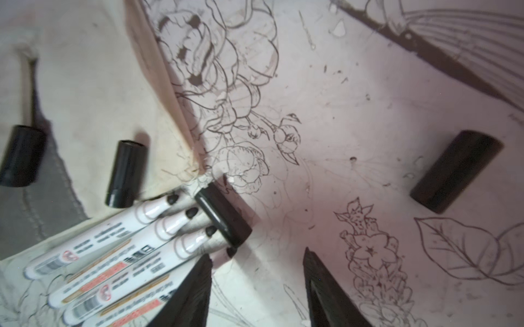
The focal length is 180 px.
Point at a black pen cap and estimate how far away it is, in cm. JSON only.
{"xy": [226, 218], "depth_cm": 9.8}
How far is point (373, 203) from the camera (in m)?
0.094
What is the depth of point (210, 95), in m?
0.103
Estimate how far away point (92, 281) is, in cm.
11.5
